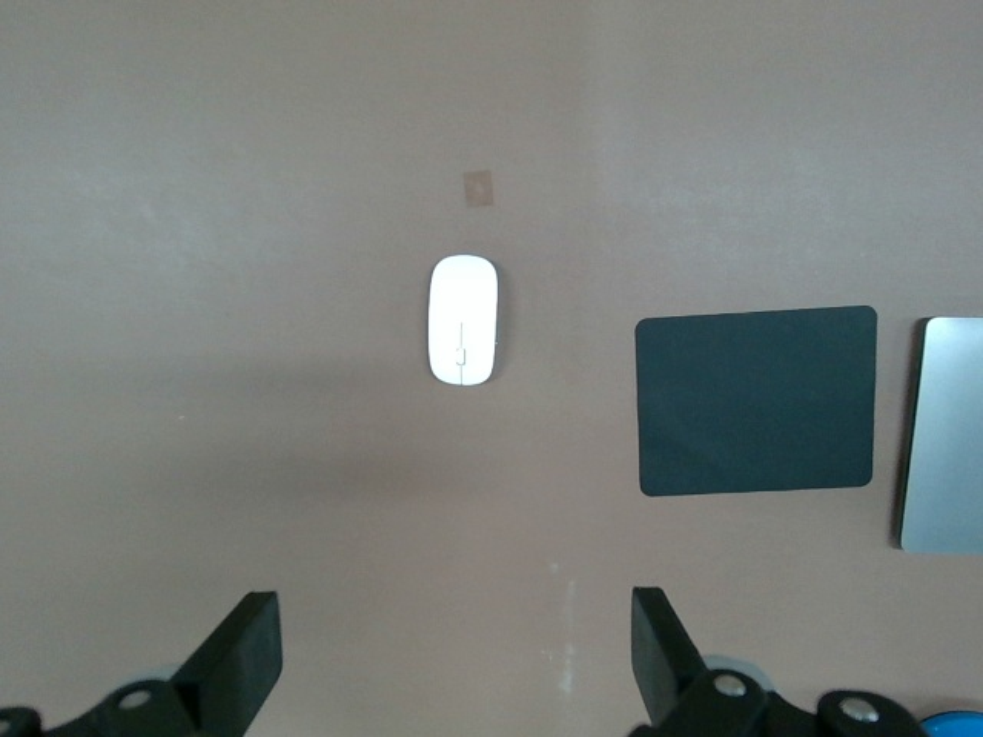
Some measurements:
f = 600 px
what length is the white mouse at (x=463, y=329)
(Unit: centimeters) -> 11.3 centimeters
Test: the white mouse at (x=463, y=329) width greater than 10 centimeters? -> no
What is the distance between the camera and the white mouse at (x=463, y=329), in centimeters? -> 51.9 centimeters
